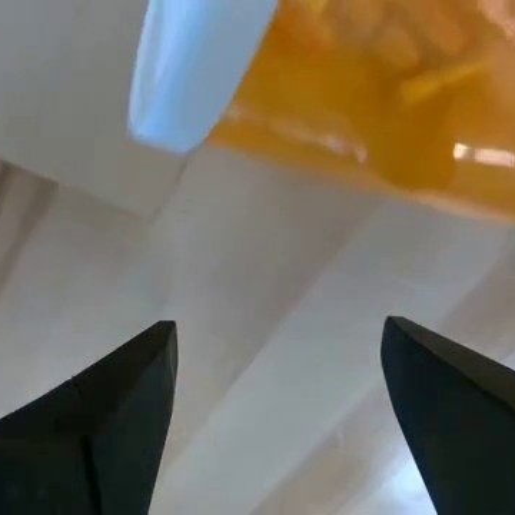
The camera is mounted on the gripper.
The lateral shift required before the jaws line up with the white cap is 15mm left.
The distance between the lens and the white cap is 56mm.
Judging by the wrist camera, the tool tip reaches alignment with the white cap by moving up.
